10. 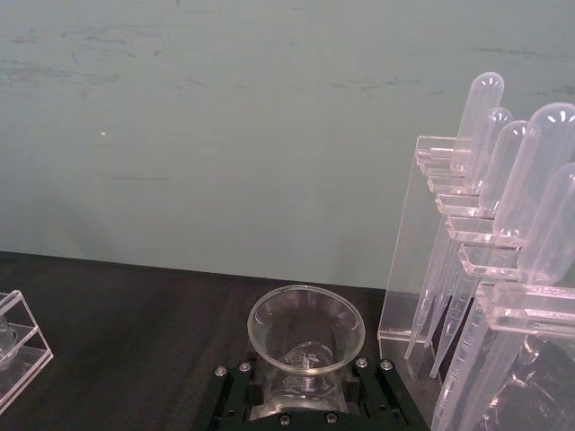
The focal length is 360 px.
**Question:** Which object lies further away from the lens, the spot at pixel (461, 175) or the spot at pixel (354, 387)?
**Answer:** the spot at pixel (461, 175)

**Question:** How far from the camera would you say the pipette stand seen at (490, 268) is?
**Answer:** 13cm

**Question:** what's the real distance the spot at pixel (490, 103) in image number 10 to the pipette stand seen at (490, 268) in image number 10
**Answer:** 9cm

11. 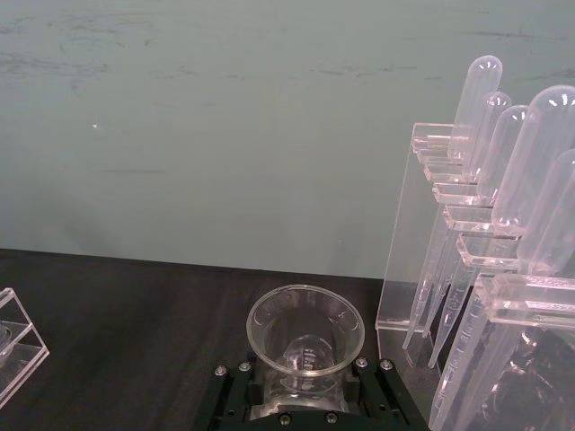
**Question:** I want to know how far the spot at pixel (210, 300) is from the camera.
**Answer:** 35cm

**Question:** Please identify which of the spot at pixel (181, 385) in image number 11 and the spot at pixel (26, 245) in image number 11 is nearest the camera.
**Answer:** the spot at pixel (181, 385) in image number 11

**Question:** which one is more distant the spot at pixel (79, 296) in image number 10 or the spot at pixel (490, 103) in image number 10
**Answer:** the spot at pixel (79, 296) in image number 10

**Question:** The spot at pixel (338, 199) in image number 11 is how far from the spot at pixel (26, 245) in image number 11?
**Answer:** 72cm

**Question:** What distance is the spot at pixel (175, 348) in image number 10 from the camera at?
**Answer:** 31cm

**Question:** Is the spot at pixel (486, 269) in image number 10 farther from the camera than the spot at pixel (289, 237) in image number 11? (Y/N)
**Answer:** N

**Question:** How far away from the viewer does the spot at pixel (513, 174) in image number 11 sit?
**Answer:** 12cm

